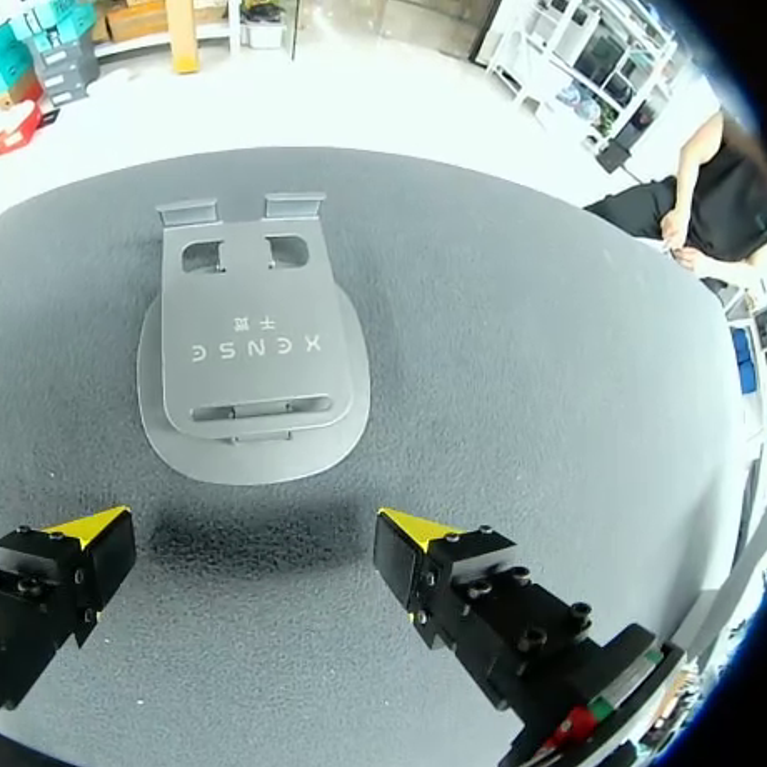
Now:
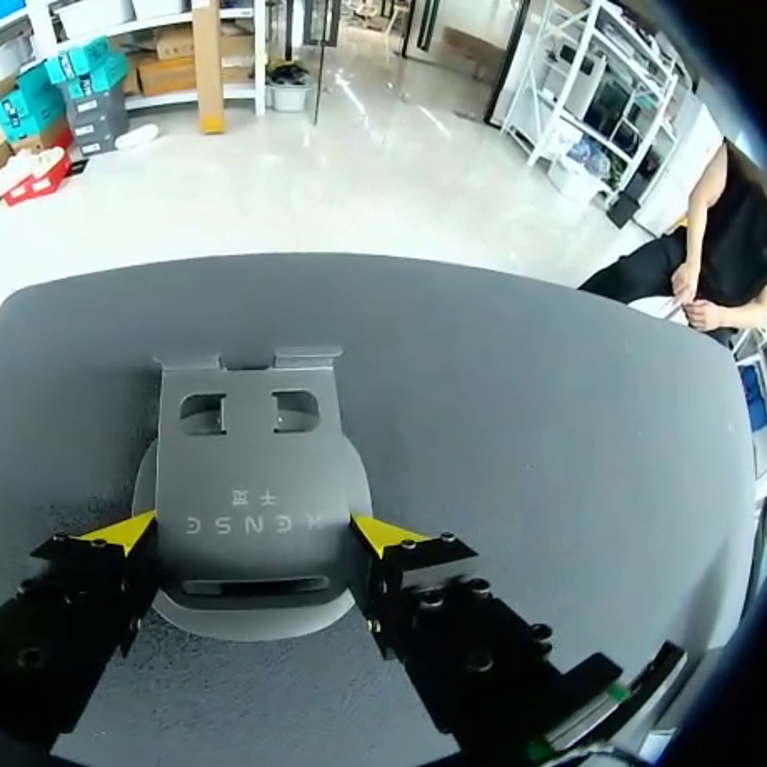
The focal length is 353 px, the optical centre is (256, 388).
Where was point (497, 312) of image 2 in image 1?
[477, 202]
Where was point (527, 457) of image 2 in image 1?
[516, 331]
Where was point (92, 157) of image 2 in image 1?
[63, 106]
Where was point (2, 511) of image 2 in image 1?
[0, 408]
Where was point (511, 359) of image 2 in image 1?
[492, 242]
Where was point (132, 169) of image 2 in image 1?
[106, 112]
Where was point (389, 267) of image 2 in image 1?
[369, 158]
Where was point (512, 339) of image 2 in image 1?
[493, 226]
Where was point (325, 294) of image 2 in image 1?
[310, 177]
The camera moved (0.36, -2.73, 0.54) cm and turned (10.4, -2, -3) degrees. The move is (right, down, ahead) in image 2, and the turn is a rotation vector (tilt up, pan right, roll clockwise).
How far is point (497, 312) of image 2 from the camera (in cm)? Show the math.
In image 1: (477, 202)
Lens distortion: too large to triangulate
Depth: about 14.8 cm
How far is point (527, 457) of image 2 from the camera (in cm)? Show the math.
In image 1: (516, 331)
Lens distortion: too large to triangulate
Depth: about 12.0 cm
